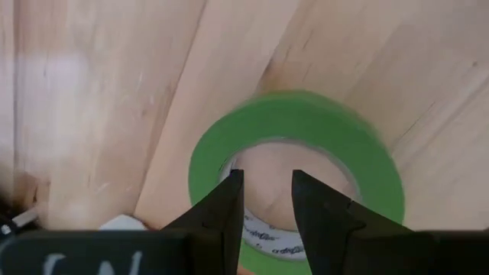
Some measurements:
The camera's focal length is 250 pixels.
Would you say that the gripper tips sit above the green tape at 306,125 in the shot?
No
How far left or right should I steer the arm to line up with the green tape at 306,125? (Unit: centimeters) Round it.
right: 2
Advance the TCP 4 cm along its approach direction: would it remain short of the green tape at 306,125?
No
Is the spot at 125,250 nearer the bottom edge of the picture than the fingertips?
Yes
